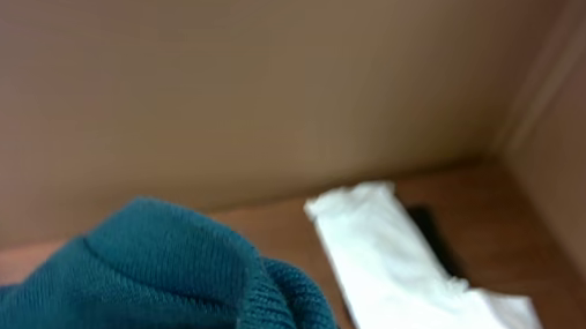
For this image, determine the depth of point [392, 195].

73.1 cm

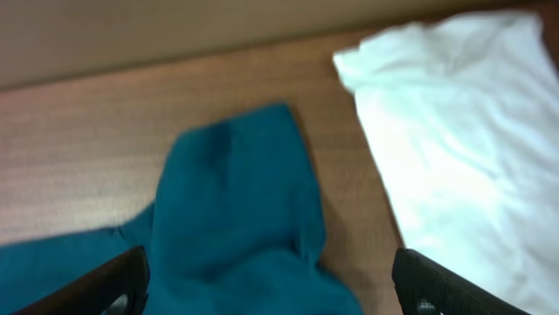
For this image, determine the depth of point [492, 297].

6.2 cm

